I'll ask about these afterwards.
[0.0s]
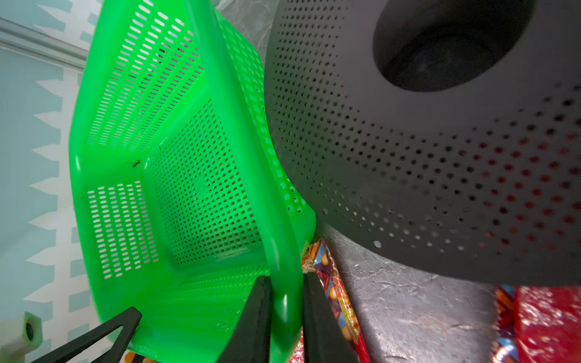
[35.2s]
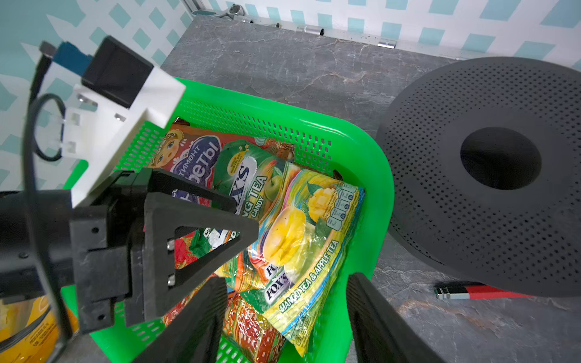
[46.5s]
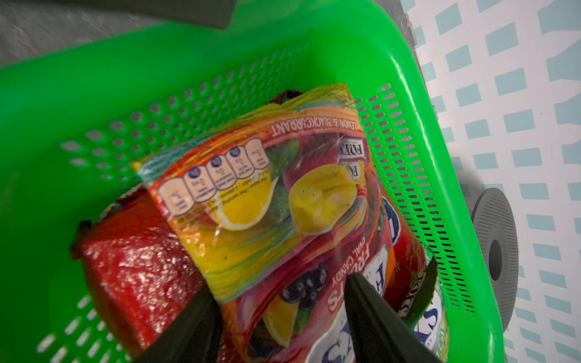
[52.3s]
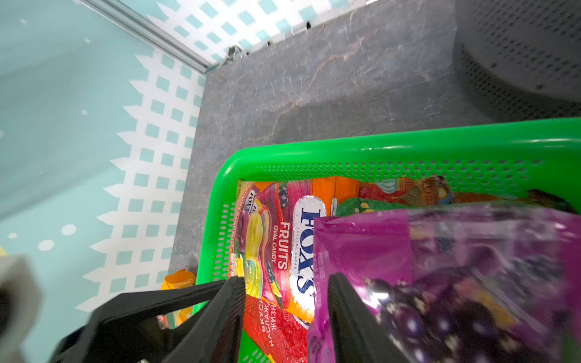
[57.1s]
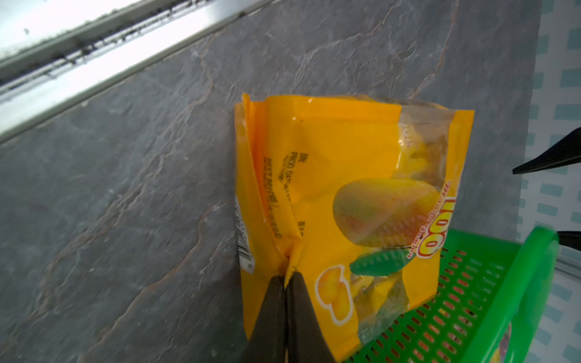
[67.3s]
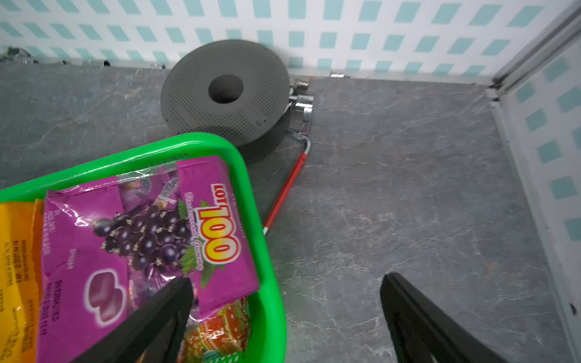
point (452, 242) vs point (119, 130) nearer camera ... Point (452, 242).
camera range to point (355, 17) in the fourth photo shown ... 31.3 centimeters.
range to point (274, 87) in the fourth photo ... 39.7 centimeters.
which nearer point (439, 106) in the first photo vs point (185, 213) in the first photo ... Point (439, 106) in the first photo.
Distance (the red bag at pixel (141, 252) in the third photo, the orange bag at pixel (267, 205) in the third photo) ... 6.8 centimeters.
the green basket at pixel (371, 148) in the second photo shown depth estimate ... 18.1 centimeters.
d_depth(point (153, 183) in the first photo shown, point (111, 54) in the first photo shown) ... 13.0 centimeters.
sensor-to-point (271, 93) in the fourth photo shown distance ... 40.0 centimeters.
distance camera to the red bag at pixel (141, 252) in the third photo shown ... 10.0 centimeters.
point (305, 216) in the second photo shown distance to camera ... 18.5 centimeters.
